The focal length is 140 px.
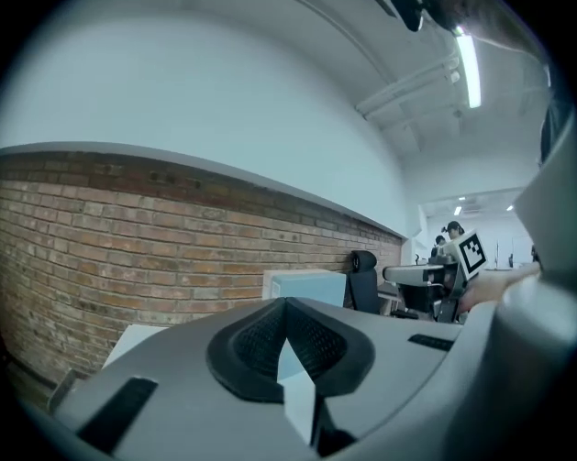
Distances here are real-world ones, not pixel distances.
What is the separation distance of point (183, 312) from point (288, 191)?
2.466 feet

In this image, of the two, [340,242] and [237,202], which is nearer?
[237,202]

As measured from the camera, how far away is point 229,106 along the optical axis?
464 mm

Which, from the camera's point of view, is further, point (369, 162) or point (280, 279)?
point (369, 162)

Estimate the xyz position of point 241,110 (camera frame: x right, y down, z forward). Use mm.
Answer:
(-209, -550, 495)

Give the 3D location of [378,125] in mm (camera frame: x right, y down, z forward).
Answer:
(1457, -1695, 1693)

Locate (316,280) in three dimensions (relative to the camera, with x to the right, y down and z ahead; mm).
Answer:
(77, 141, 372)

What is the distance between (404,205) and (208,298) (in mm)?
2882

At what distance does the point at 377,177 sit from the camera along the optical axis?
4.261 feet

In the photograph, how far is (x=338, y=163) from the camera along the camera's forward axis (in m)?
0.88

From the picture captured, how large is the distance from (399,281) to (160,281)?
0.73m

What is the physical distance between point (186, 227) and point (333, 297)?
0.61 meters

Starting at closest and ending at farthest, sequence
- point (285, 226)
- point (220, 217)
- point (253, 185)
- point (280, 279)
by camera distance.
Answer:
1. point (280, 279)
2. point (220, 217)
3. point (253, 185)
4. point (285, 226)

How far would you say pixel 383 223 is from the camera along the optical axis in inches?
50.44

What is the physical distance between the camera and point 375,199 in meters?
1.20

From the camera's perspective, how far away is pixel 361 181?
41.67 inches

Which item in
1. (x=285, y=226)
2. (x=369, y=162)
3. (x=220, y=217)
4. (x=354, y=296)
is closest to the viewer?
(x=220, y=217)

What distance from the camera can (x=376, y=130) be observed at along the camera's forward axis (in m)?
1.59

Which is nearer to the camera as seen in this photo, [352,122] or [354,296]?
[354,296]

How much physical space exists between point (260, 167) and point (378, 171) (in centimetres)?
143.7

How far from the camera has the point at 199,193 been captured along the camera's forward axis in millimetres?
526

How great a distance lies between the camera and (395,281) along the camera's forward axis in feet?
0.58

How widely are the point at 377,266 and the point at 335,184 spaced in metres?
1.23
